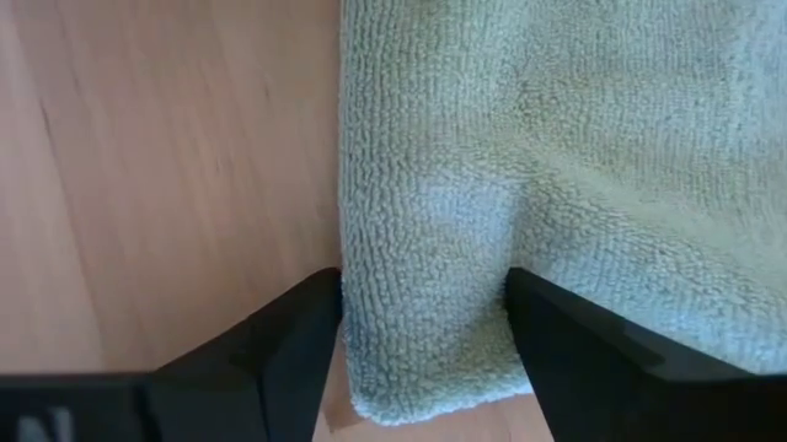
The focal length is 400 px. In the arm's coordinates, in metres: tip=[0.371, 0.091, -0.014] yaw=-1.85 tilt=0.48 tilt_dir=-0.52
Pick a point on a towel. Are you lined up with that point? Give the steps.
Towel: at (563, 135)
Where the gripper would land: (430, 288)
Gap right in the picture ≈ 0.039 m
Gap up in the picture ≈ 0.043 m
Picture right, in the arm's axes = (cos(yaw), sin(yaw)) = (cos(-1.85), sin(-1.85)) = (-0.276, -0.961)
Picture up, in the arm's axes = (-sin(yaw), cos(yaw)) = (0.961, -0.276)
Move = gap right × picture right + gap up × picture up = 0.039 × (-0.276, -0.961) + 0.043 × (0.961, -0.276) = (0.031, -0.049) m
New position = tip + move = (0.371, 0.091) + (0.031, -0.049) = (0.402, 0.042) m
Distance to move = √(0.031² + (-0.049)²) = 0.058 m
Lined up (within 0.02 m)? 0.058 ≥ 0.02, so no
